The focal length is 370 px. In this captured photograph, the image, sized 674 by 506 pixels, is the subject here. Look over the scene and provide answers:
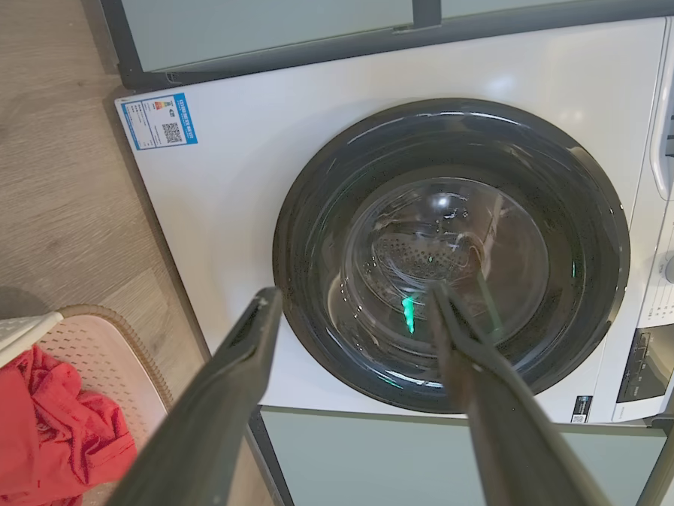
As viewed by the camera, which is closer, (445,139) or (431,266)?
(445,139)

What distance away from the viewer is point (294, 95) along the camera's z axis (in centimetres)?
47.5

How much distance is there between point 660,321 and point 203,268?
2.381ft

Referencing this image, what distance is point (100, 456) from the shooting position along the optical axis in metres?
0.440

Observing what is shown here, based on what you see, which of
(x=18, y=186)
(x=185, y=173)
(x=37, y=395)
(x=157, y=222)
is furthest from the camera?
(x=157, y=222)

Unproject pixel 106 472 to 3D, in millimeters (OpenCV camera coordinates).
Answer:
(-278, 265, 450)

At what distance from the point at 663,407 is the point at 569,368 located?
0.814 ft

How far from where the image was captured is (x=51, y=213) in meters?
0.492

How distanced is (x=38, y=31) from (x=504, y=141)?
0.607m

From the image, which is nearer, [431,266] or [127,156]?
[431,266]

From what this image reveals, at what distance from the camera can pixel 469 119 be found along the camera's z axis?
1.326ft

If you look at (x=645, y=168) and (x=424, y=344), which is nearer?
(x=645, y=168)

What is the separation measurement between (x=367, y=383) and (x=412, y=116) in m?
0.427

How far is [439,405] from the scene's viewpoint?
597 millimetres

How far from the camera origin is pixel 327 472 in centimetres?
86.3

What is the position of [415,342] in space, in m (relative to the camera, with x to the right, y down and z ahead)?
(0.130, 0.148, 0.598)

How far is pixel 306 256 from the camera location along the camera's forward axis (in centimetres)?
54.4

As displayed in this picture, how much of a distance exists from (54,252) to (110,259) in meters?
0.085

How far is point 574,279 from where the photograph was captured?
476 millimetres

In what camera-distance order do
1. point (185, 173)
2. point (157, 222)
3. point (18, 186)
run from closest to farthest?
point (18, 186) < point (185, 173) < point (157, 222)

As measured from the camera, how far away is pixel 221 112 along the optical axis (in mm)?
513

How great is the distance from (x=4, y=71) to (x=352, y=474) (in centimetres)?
93.2

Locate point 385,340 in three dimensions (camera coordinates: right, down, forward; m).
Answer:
(0.080, 0.145, 0.601)
